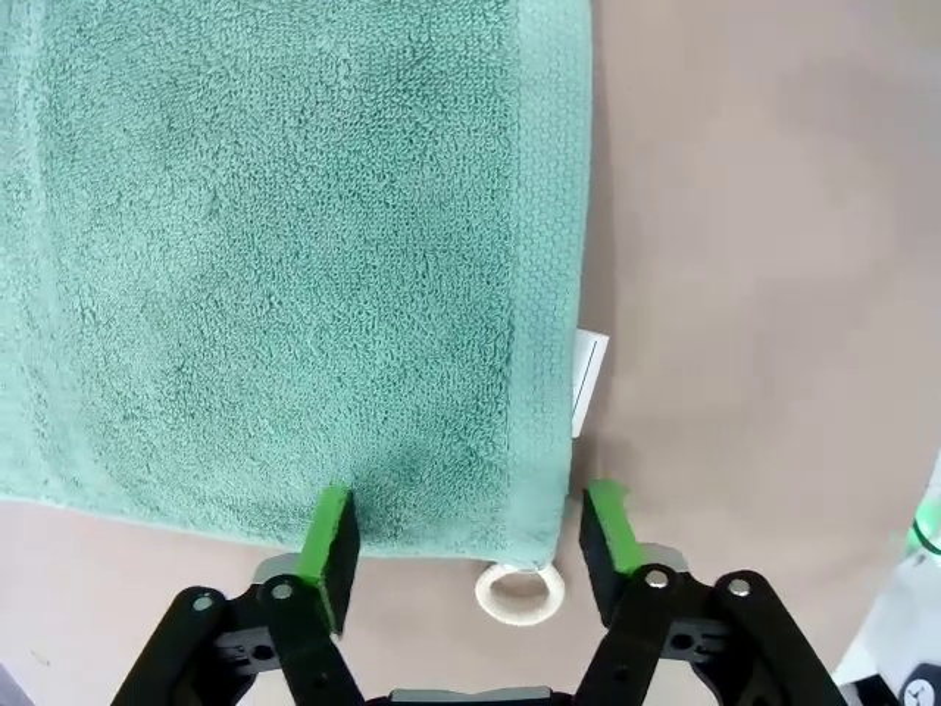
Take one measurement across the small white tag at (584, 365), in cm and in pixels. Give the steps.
True span ≈ 2.5 cm
Endpoints: (572, 417), (593, 333)
Span in pixels = √((593 - 572)² + (417 - 333)²) = 87 px
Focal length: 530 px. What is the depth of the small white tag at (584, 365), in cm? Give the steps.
Distance from the camera = focal length × true span / span in pixels = 530 × 2.5 / 87 = 15.2 cm
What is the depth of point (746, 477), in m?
0.152
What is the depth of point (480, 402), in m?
0.147
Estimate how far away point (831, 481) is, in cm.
15.1
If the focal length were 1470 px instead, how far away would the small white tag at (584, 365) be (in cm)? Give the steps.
Distance from the camera = focal length × true span / span in pixels = 1470 × 2.5 / 87 = 42.2 cm
